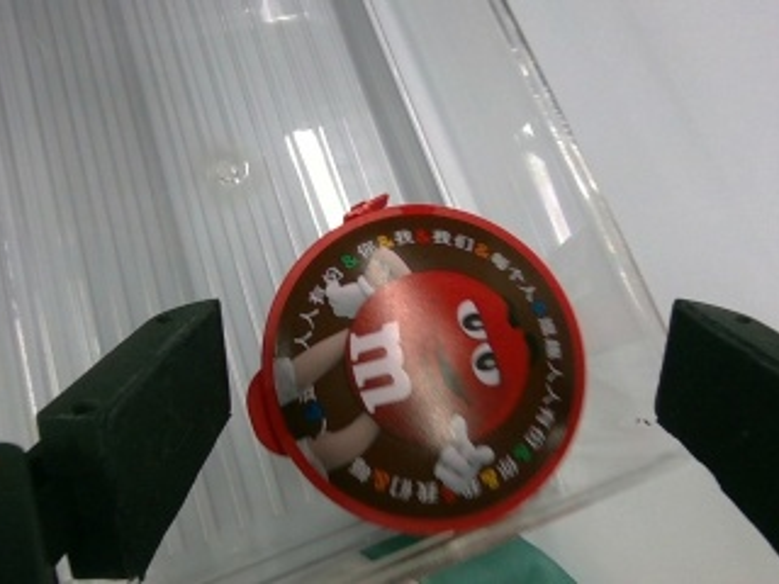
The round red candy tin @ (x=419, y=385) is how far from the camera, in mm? 97 millimetres
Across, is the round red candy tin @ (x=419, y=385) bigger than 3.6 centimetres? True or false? True
